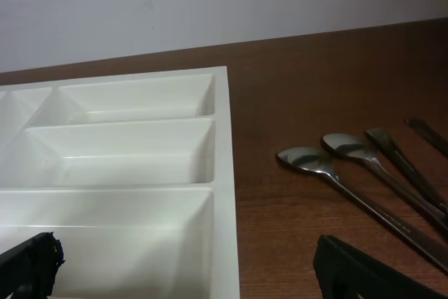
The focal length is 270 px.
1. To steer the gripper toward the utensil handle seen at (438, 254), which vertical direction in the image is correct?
Down
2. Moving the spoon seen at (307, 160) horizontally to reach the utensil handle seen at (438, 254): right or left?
Right
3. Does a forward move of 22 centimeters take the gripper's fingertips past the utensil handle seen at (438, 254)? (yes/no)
Yes
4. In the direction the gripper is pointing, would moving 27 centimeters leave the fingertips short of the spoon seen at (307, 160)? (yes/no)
No
